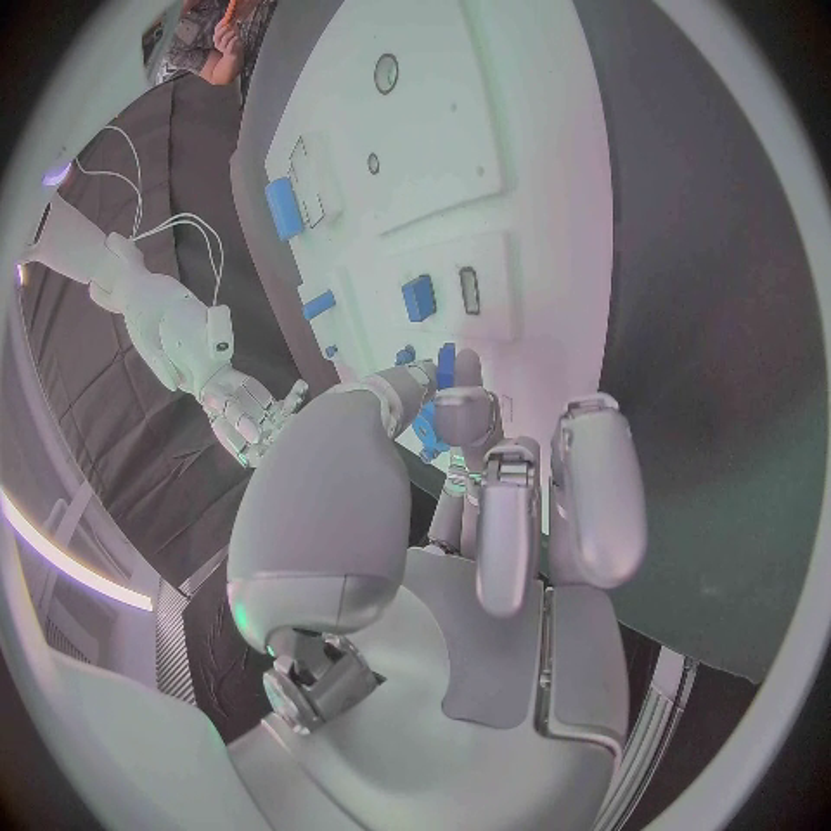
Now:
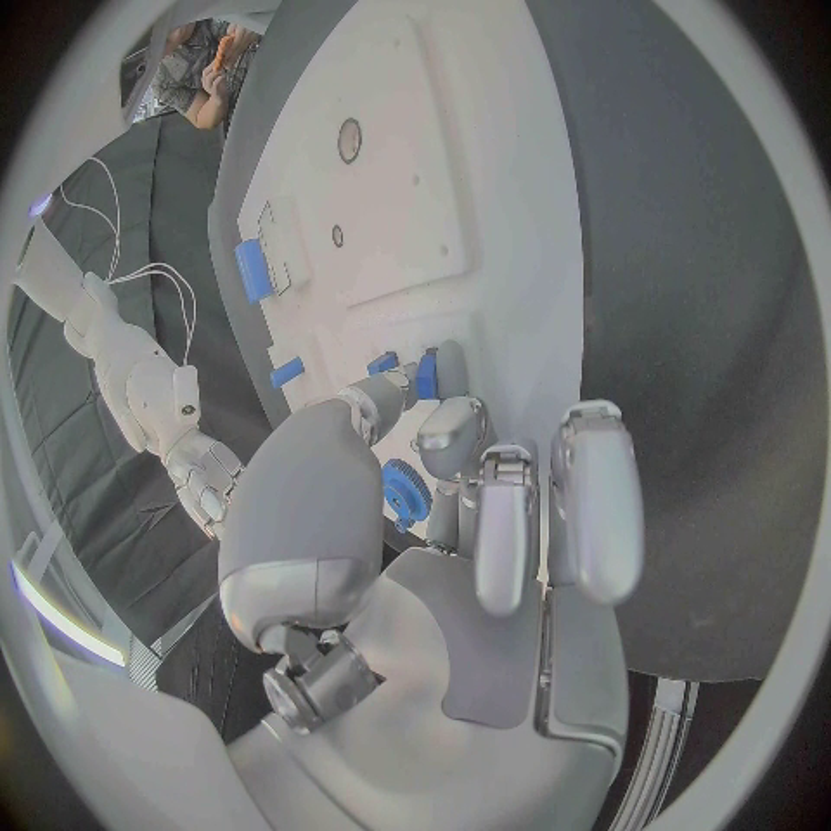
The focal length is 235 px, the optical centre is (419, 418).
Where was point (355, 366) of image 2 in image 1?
[387, 294]
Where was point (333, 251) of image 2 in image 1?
[368, 179]
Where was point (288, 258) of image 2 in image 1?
[321, 190]
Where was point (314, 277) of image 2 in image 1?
[347, 208]
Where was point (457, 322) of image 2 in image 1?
[492, 242]
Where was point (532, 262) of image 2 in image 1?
[565, 186]
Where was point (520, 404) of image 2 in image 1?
[550, 326]
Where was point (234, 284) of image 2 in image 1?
[262, 228]
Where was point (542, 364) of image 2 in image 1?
[573, 286]
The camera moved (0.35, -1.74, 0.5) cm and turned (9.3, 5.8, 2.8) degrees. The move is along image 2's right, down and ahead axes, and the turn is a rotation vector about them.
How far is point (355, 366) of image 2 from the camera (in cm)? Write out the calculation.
Same point in image 1: (387, 294)
Lens distortion: too large to triangulate
Depth: about 18.9 cm
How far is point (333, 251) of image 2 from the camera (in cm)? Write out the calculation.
Same point in image 1: (368, 179)
Lens distortion: too large to triangulate
Depth: about 14.6 cm
